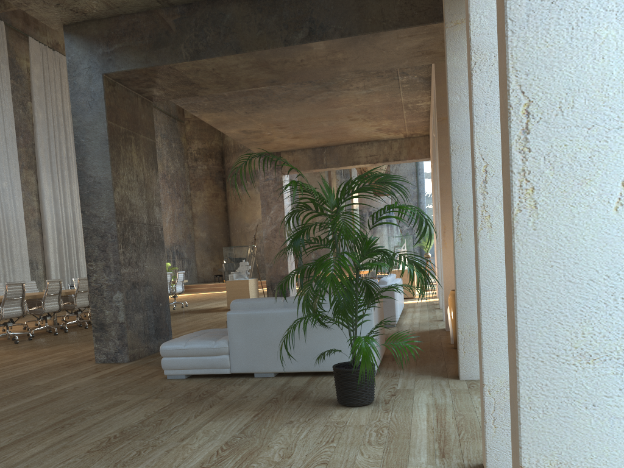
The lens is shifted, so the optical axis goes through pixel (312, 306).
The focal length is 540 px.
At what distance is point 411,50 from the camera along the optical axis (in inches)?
230

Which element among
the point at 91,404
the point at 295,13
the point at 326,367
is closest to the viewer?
the point at 91,404

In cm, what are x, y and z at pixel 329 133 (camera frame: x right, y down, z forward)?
(38, -383, 1187)

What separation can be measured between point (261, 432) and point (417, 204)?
1692 centimetres

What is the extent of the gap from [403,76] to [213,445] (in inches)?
284

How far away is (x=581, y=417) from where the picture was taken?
1.42m

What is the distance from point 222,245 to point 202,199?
2686 mm

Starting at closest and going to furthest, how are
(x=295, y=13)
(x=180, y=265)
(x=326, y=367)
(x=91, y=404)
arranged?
(x=91, y=404)
(x=326, y=367)
(x=295, y=13)
(x=180, y=265)

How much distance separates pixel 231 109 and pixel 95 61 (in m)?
3.82

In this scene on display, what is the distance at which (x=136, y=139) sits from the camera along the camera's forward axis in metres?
6.63

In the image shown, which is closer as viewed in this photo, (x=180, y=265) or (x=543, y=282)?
(x=543, y=282)

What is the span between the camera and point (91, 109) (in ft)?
19.8

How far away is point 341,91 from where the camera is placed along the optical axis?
8.99m

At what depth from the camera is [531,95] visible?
4.51 feet

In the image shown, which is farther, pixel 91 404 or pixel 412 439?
pixel 91 404

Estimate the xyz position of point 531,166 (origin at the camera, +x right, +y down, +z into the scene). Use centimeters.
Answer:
(57, -36, 139)

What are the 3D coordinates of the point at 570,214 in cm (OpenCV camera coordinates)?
(67, -24, 138)

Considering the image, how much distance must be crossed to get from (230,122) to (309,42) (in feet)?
17.3

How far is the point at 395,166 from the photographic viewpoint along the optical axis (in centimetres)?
1914

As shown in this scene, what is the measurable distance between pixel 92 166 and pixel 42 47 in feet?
47.9

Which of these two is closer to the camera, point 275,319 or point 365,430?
point 365,430

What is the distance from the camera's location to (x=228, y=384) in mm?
4718

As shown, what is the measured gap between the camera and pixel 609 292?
1380 millimetres
